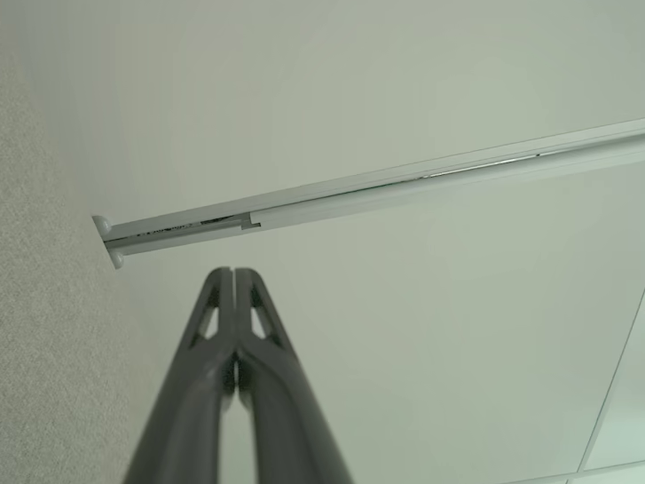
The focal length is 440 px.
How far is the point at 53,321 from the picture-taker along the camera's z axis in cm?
25.6

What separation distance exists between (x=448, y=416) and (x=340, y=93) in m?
0.823

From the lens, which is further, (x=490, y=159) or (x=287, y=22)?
(x=490, y=159)

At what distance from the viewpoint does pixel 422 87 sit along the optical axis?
71.1 centimetres

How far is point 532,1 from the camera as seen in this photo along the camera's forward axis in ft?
2.228

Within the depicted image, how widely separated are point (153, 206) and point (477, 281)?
0.639m

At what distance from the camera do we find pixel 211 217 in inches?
29.58

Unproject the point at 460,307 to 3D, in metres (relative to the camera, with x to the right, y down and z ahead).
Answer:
(0.274, 0.134, 0.942)

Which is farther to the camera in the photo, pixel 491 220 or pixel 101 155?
pixel 491 220

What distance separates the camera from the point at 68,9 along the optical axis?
55.7 cm

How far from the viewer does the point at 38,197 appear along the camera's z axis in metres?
0.276

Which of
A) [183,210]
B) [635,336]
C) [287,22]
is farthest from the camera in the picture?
[635,336]

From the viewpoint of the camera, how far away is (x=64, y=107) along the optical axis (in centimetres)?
61.6

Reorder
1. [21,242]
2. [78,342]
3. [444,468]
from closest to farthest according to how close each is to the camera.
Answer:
[21,242]
[78,342]
[444,468]

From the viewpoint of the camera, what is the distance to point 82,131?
638 millimetres

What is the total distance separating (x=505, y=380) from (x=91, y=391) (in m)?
0.949

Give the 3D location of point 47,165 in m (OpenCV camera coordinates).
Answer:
(-0.212, -0.060, 0.306)

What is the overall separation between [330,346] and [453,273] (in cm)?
28.8

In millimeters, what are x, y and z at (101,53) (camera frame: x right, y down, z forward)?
(-322, -278, 592)

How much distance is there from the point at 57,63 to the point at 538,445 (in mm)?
1321

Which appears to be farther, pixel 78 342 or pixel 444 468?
pixel 444 468

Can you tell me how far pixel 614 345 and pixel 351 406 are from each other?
561 mm

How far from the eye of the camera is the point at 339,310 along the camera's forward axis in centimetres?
89.6
